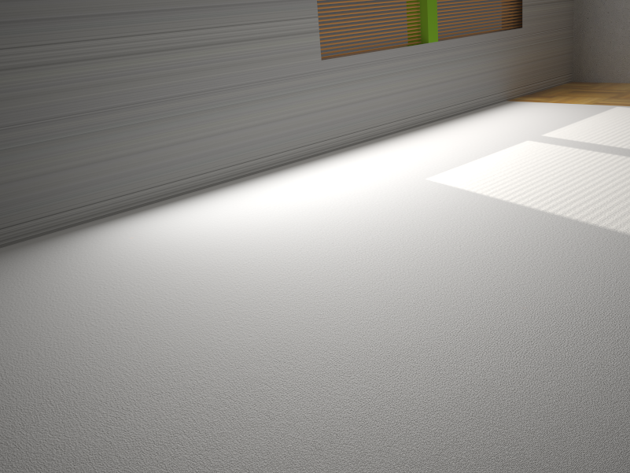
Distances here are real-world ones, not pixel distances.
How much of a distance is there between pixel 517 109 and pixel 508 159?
194cm

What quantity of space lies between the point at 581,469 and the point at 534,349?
56 cm

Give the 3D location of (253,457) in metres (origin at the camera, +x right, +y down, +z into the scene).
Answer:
(-0.15, 0.54, 1.73)

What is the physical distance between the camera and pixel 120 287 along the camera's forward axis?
286 centimetres

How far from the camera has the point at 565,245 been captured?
9.57ft

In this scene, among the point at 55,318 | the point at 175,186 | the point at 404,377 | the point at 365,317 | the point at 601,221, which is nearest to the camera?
the point at 404,377

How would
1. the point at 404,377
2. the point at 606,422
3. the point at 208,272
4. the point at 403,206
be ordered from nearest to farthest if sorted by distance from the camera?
the point at 606,422 < the point at 404,377 < the point at 208,272 < the point at 403,206

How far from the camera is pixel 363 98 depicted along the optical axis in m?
5.23

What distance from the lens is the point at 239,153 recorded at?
4.48 m

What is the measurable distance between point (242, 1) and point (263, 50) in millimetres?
345

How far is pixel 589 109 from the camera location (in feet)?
19.4

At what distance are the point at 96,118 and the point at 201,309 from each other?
1651 millimetres

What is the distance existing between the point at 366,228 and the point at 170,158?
142cm

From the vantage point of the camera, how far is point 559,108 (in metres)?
6.07

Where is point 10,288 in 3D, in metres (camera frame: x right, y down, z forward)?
(-1.29, 0.22, 2.95)

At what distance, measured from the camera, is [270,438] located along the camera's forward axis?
5.89 feet

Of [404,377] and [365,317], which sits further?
[365,317]

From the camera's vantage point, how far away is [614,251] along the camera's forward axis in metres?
2.81

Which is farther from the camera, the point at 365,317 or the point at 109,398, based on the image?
the point at 365,317

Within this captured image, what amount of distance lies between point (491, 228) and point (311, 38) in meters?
2.21

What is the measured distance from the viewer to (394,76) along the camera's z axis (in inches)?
214

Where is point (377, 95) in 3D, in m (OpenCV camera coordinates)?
(0.48, -1.09, 5.33)

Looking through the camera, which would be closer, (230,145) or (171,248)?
(171,248)
